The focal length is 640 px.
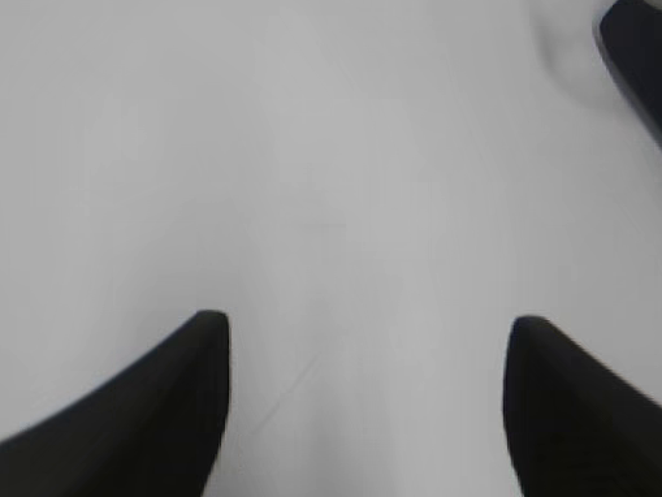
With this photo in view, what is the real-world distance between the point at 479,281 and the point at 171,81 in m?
0.282

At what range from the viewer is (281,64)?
50.7 centimetres

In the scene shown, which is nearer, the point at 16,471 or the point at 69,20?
the point at 16,471

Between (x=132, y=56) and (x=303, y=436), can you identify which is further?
(x=132, y=56)

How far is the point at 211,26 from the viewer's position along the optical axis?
530mm

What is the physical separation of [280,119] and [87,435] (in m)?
0.419

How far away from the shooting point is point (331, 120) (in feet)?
1.565

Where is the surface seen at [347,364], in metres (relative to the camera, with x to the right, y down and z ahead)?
(0.010, 0.068, 0.376)

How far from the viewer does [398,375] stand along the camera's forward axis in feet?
1.220

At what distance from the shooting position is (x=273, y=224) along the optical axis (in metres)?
0.429

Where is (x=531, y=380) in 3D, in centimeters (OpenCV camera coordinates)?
(3.3, 2.2, 10.5)

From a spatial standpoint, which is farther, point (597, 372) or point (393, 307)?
point (393, 307)

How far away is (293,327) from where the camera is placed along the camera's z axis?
0.390m

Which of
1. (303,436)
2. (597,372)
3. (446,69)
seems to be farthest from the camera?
(446,69)

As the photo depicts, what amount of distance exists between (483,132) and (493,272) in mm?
120

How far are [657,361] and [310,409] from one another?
0.202 meters

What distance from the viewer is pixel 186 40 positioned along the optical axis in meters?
0.521

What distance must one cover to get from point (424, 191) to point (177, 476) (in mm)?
363

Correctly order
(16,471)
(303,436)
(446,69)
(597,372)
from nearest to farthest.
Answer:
1. (16,471)
2. (597,372)
3. (303,436)
4. (446,69)

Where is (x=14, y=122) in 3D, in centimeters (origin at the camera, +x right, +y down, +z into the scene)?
(-22.9, -9.2, 47.8)

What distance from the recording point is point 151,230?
42.8cm

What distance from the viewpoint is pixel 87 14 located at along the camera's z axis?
0.536 meters

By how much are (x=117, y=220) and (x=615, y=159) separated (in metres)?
0.347
